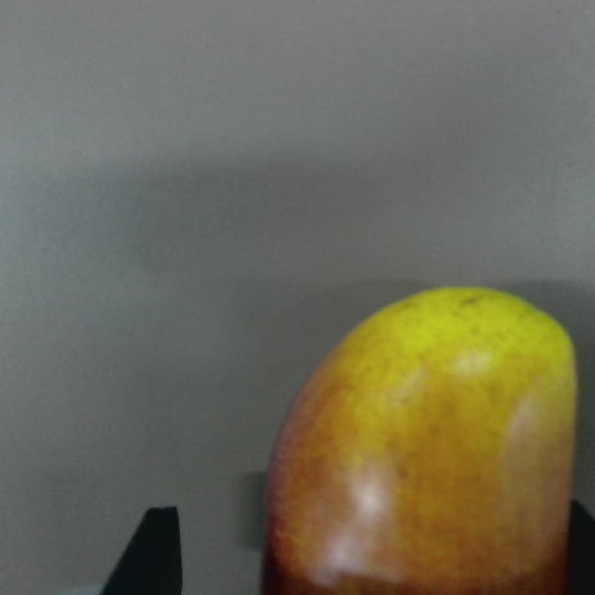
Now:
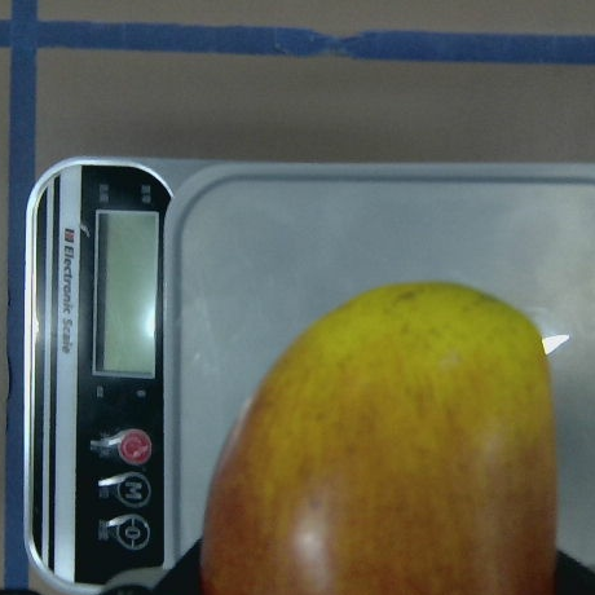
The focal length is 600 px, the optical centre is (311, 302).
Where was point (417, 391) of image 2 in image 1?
moved
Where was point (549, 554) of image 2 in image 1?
on the gripper
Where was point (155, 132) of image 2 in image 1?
out of view
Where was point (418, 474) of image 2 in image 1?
moved
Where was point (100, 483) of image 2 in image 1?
out of view
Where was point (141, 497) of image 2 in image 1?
out of view
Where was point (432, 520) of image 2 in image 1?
moved
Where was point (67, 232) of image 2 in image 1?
out of view
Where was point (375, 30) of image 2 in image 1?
out of view
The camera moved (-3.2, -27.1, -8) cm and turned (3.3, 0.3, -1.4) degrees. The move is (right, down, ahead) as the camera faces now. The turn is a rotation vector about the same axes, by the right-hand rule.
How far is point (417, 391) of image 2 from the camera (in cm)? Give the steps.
Same point in image 1: it moved, so can't triangulate
Depth by eye ≈ 10.7 cm
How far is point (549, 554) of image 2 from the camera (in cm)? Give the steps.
Same point in image 1: it moves with the camera, so can't triangulate
Depth by eye ≈ 10.7 cm
